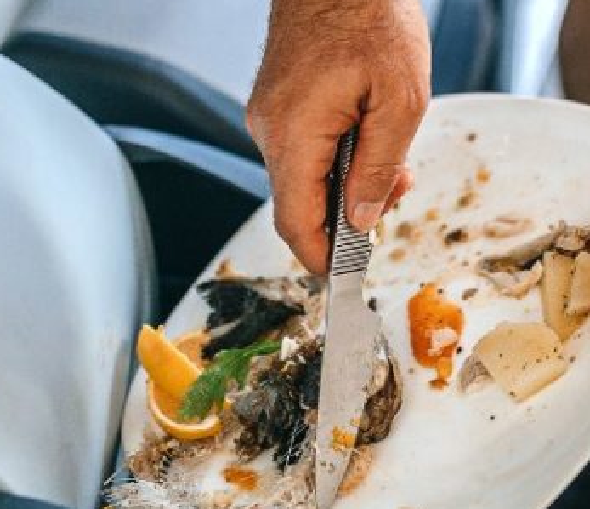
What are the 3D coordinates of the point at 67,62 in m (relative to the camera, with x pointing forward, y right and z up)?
(0.98, -0.18, 0.15)

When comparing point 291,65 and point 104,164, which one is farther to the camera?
point 104,164

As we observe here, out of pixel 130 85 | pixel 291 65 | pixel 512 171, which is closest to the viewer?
pixel 291 65

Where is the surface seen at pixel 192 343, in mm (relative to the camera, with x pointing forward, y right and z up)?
(785, -65, -56)

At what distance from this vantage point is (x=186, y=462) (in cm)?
72

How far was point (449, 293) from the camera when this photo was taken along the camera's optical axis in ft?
2.56

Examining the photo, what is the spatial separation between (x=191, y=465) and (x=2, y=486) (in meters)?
0.11

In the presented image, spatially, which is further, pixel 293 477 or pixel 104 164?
pixel 104 164

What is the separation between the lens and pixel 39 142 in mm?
785

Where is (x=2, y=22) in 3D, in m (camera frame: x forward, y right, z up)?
(1.10, -0.26, 0.21)

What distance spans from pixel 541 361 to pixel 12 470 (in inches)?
11.7

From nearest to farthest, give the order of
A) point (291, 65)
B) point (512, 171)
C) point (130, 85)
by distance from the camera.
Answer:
point (291, 65), point (512, 171), point (130, 85)

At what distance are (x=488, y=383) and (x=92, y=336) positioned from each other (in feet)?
0.81

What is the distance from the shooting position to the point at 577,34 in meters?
1.05

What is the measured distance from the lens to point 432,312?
2.49 feet

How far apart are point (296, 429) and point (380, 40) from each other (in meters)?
0.22

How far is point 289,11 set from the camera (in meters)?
0.68

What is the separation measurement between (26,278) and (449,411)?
26 cm

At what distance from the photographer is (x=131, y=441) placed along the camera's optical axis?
0.74 m

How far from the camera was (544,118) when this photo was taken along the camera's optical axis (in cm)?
82

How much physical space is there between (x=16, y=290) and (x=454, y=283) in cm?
27

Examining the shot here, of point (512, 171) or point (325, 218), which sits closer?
point (325, 218)

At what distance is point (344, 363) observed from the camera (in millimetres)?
666
